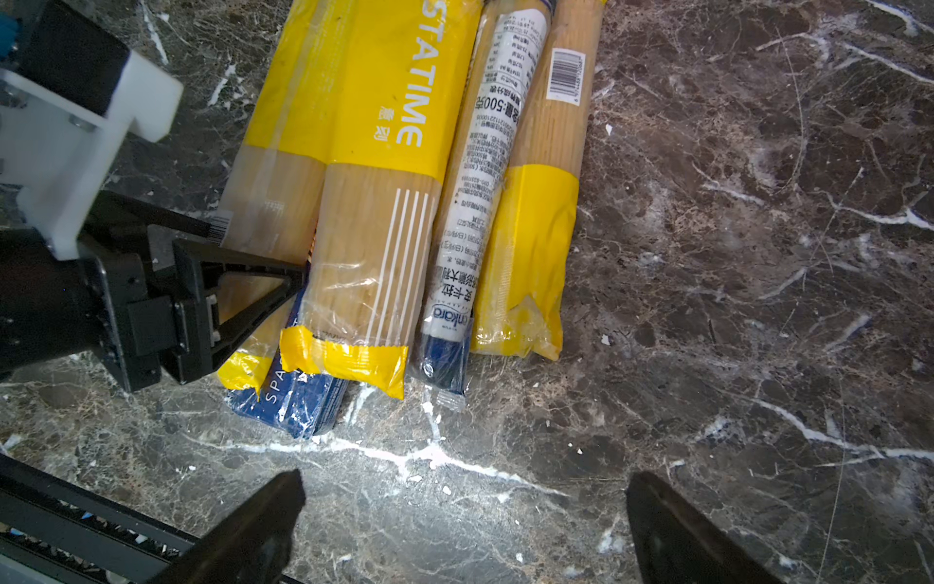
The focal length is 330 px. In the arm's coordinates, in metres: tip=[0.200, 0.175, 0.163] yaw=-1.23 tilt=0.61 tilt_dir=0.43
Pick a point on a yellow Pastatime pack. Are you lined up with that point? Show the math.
Yellow Pastatime pack: at (373, 151)
Going straight down, the gripper lands at: (472, 403)
Error right in the picture ≈ -0.057 m
Error up in the picture ≈ 0.151 m
Picture right, in the arm's axes = (cos(yaw), sin(yaw)) = (cos(-1.23), sin(-1.23)) = (0.334, -0.942)
Picture up, in the arm's axes = (-sin(yaw), cos(yaw)) = (0.942, 0.334)
Move = error right × picture right + error up × picture up = -0.057 × (0.334, -0.942) + 0.151 × (0.942, 0.334) = (0.123, 0.104) m
Goal = tip + move = (0.200, 0.175) + (0.123, 0.104) = (0.323, 0.279) m
Length of the move = √(0.123² + 0.104²) = 0.161 m
Lined up (within 0.02 m)? 0.161 ≥ 0.02, so no
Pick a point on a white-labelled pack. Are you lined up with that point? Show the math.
White-labelled pack: at (475, 176)
Going straight down, the gripper lands at: (472, 403)
Error right in the picture ≈ 0.004 m
Error up in the picture ≈ 0.141 m
Picture right, in the arm's axes = (cos(yaw), sin(yaw)) = (cos(-1.23), sin(-1.23)) = (0.334, -0.942)
Picture up, in the arm's axes = (-sin(yaw), cos(yaw)) = (0.942, 0.334)
Move = error right × picture right + error up × picture up = 0.004 × (0.334, -0.942) + 0.141 × (0.942, 0.334) = (0.134, 0.043) m
Goal = tip + move = (0.200, 0.175) + (0.134, 0.043) = (0.334, 0.218) m
Length of the move = √(0.134² + 0.043²) = 0.141 m
Lined up (within 0.02 m)? 0.141 ≥ 0.02, so no
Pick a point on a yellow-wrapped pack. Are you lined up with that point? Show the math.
Yellow-wrapped pack: at (535, 228)
Going straight down, the gripper lands at: (472, 403)
Error right in the picture ≈ 0.045 m
Error up in the picture ≈ 0.114 m
Picture right, in the arm's axes = (cos(yaw), sin(yaw)) = (cos(-1.23), sin(-1.23)) = (0.334, -0.942)
Picture up, in the arm's axes = (-sin(yaw), cos(yaw)) = (0.942, 0.334)
Move = error right × picture right + error up × picture up = 0.045 × (0.334, -0.942) + 0.114 × (0.942, 0.334) = (0.122, -0.004) m
Goal = tip + move = (0.200, 0.175) + (0.122, -0.004) = (0.322, 0.171) m
Length of the move = √(0.122² + (-0.004)²) = 0.122 m
Lined up (within 0.02 m)? 0.122 ≥ 0.02, so no
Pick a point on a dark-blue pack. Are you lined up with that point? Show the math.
Dark-blue pack: at (298, 404)
Going straight down, the gripper lands at: (472, 403)
Error right in the picture ≈ -0.116 m
Error up in the picture ≈ 0.005 m
Picture right, in the arm's axes = (cos(yaw), sin(yaw)) = (cos(-1.23), sin(-1.23)) = (0.334, -0.942)
Picture up, in the arm's axes = (-sin(yaw), cos(yaw)) = (0.942, 0.334)
Move = error right × picture right + error up × picture up = -0.116 × (0.334, -0.942) + 0.005 × (0.942, 0.334) = (-0.034, 0.111) m
Goal = tip + move = (0.200, 0.175) + (-0.034, 0.111) = (0.166, 0.286) m
Length of the move = √((-0.034)² + 0.111²) = 0.116 m
Lined up (within 0.02 m)? 0.116 ≥ 0.02, so no
